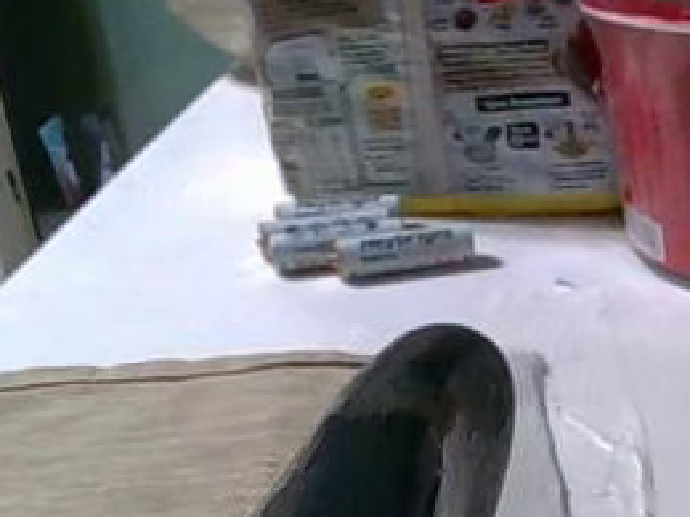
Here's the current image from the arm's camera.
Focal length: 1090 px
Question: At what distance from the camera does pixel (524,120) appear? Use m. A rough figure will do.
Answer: Roughly 0.39 metres.

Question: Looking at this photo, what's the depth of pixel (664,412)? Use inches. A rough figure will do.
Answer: About 10 inches.

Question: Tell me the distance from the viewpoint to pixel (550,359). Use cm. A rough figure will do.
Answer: About 30 centimetres from the camera.

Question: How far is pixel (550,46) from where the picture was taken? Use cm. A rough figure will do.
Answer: Roughly 38 centimetres from the viewpoint.

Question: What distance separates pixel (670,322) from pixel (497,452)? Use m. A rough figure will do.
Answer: About 0.23 metres, straight-line.

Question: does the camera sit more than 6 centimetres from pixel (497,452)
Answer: Yes

